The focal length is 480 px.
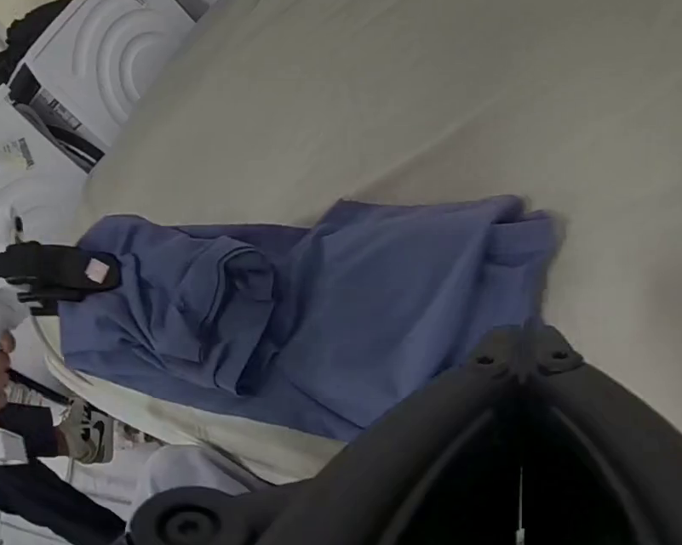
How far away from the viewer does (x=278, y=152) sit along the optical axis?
0.57 metres

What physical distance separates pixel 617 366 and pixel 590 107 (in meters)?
0.19

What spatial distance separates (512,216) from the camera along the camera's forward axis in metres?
0.31

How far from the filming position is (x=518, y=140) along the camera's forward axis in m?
0.33

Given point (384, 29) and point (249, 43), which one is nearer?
point (384, 29)

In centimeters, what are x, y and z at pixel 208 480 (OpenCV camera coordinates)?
(-13.7, 20.1, 44.8)

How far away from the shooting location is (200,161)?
2.376ft

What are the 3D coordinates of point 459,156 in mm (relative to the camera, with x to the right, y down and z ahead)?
(93, -91, 368)

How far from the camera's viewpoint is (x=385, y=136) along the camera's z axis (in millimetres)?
444

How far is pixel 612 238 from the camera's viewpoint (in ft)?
0.84

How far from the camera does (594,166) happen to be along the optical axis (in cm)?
28.2

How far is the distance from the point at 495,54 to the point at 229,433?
44.7cm

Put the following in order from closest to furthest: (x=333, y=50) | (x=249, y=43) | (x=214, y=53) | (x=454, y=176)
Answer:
1. (x=454, y=176)
2. (x=333, y=50)
3. (x=249, y=43)
4. (x=214, y=53)

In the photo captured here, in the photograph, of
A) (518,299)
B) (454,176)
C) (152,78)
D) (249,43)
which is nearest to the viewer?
(518,299)

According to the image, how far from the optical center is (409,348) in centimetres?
30.5

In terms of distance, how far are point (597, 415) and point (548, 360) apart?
0.064 ft

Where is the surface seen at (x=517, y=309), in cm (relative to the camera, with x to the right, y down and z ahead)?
(10.2, 2.4, 27.8)

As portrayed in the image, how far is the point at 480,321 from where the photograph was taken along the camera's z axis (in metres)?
0.29

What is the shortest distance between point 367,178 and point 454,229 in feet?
0.46

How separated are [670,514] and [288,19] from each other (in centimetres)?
91.8

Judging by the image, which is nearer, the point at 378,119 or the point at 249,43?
the point at 378,119

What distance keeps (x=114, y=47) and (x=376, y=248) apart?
1.37 metres

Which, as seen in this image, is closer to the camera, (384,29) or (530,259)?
(530,259)
